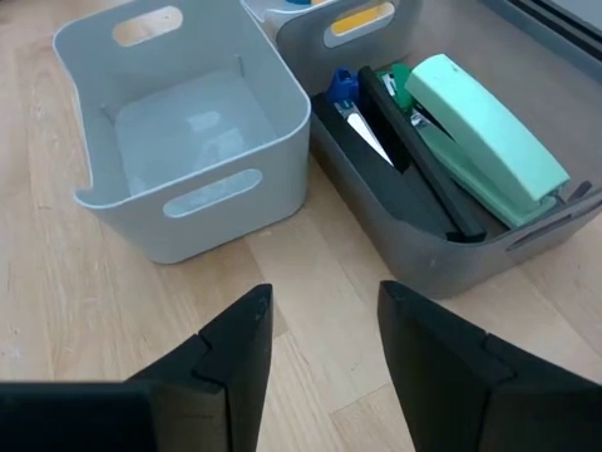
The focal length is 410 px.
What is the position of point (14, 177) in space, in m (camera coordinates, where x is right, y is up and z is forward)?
(-0.242, 0.041, 0.332)

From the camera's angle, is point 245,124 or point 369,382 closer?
point 369,382

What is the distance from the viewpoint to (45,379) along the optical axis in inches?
9.38

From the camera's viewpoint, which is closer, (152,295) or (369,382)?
(369,382)

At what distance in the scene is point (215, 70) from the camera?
0.37 meters

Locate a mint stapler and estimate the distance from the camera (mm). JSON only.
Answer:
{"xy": [484, 138], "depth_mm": 243}

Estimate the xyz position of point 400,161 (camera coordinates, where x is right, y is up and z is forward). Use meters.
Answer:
(0.063, 0.041, 0.261)

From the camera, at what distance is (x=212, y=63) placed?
36.4 cm

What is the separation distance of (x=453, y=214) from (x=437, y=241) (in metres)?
0.06

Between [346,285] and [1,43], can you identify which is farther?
[1,43]

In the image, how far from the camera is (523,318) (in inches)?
9.17

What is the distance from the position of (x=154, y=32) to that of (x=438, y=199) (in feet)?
1.16

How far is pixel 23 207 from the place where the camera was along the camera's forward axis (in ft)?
1.03

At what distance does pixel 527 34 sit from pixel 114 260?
33.0 cm

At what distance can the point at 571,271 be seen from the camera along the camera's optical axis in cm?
24.5

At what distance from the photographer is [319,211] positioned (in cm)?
28.5

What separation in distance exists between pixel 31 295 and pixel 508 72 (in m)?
0.37

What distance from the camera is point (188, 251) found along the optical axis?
26.3 cm
